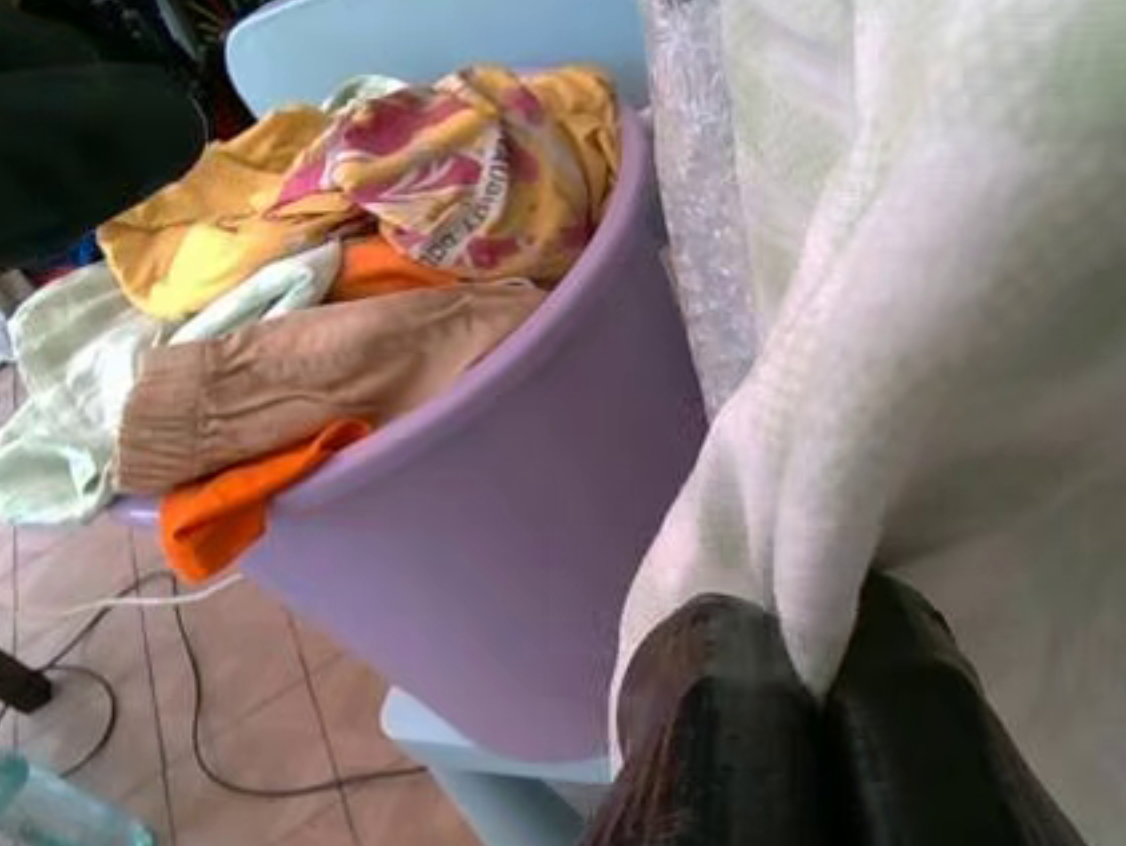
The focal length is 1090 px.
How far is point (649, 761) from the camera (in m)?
0.065
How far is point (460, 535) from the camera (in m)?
0.481
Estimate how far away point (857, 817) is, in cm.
6.4
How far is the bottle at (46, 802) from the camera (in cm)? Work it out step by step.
True size ≈ 7.3 cm
Endpoints: (26, 844), (60, 775)
Size in the image = √((60 - 26)² + (844 - 775)²) = 77 px
Distance = focal length × true size / size in the image = 1090 × 7.3 / 77 = 103.3 cm
